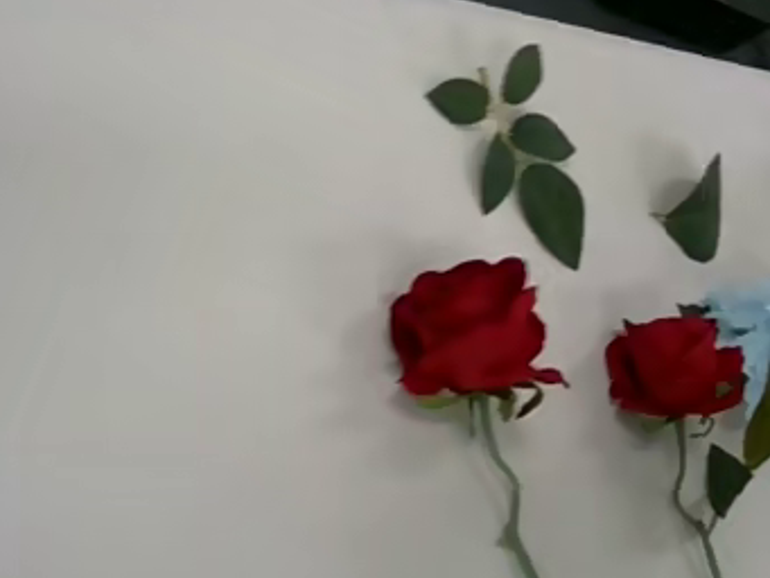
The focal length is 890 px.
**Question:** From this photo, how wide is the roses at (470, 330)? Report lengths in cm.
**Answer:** Just about 7.8 centimetres.

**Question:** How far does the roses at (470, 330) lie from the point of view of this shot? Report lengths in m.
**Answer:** Somewhere near 0.426 metres.

